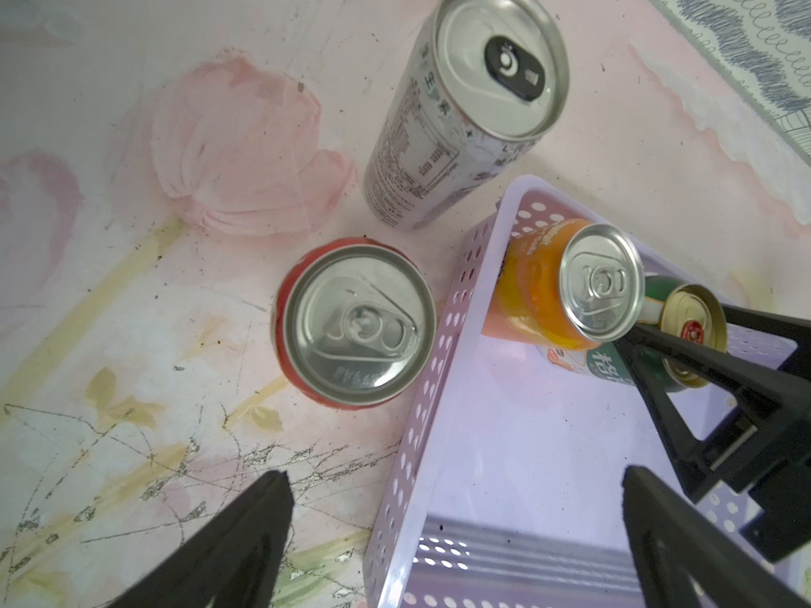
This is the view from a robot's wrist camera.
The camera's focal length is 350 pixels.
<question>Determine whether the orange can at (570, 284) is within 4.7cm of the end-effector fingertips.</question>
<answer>No.</answer>
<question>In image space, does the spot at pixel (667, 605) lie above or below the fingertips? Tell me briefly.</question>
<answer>The spot at pixel (667, 605) appears below the fingertips in the photo.</answer>
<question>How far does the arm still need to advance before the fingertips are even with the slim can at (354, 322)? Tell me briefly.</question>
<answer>Approx. 4.6cm.</answer>
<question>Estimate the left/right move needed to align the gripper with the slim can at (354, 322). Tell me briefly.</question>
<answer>Maybe 3.7cm left.</answer>
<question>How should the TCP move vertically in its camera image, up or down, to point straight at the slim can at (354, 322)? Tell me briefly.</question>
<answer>Up in the wrist-cam view.</answer>
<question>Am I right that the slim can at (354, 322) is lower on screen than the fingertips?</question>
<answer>No.</answer>
